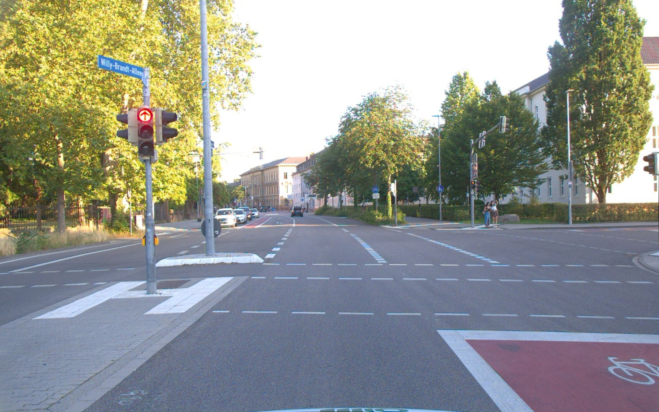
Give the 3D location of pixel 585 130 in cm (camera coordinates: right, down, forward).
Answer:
(1831, -504, 4044)

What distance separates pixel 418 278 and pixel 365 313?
165 inches

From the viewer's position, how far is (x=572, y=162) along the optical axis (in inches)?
1670

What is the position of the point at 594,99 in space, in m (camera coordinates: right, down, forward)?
(18.41, -6.96, 39.34)

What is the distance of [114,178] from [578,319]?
34101 mm

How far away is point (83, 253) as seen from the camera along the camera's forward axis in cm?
2156

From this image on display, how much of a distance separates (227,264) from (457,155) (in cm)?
3412

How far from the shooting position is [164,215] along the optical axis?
63.0 meters

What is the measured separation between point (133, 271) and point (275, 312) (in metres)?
8.02

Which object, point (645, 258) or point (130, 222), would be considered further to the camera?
point (130, 222)

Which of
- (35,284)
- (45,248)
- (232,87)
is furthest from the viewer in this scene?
(232,87)

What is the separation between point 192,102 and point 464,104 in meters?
22.7

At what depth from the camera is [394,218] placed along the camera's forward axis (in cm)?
4404

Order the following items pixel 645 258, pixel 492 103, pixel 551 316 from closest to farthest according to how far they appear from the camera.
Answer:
pixel 551 316 → pixel 645 258 → pixel 492 103

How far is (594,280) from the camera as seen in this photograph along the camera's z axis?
12.0 metres

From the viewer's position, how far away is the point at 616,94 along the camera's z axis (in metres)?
38.5

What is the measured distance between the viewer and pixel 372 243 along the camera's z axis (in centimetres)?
2268

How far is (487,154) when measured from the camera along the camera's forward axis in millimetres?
44999

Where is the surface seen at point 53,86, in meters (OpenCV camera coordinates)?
(-12.34, -4.86, 24.32)

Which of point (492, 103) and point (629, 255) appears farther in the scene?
point (492, 103)

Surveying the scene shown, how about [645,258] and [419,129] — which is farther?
[419,129]

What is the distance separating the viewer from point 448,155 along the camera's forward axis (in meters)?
48.3

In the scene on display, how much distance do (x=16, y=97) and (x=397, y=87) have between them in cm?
2763
